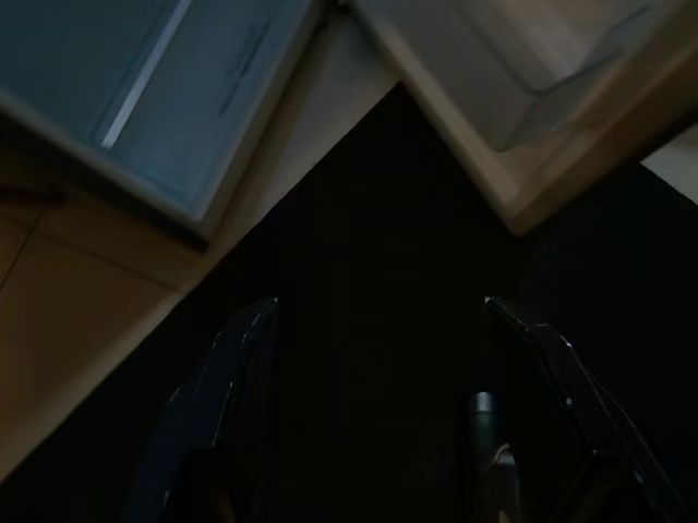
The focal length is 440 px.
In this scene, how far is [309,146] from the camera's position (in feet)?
2.293

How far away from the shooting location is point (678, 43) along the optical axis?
25.7 centimetres

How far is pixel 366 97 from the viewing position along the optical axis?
709mm

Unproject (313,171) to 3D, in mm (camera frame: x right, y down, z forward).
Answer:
(-60, -143, 689)

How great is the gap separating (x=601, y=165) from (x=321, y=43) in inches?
20.73

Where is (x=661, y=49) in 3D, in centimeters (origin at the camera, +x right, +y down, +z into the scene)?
(19.1, -13.1, 26.7)

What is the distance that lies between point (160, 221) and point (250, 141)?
201 mm

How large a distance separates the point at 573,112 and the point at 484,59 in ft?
0.297

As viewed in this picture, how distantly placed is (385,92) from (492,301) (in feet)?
2.165

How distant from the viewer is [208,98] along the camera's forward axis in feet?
1.801

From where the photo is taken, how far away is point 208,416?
6.6 cm

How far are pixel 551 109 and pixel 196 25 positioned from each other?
389 mm

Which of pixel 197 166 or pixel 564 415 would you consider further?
pixel 197 166

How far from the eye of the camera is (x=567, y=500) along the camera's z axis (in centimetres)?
7.0

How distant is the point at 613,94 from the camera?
1.048 feet

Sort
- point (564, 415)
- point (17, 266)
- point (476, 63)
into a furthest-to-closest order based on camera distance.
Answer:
1. point (17, 266)
2. point (476, 63)
3. point (564, 415)

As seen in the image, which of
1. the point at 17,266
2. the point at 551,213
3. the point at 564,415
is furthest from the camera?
the point at 17,266

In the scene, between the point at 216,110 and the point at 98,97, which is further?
the point at 216,110

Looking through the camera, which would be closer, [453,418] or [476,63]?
[476,63]

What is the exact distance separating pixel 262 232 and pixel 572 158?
1.437ft

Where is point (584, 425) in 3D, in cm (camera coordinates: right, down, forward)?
(3.6, 2.5, 6.7)

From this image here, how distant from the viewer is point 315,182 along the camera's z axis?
68.5 centimetres

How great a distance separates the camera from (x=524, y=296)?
0.624 meters
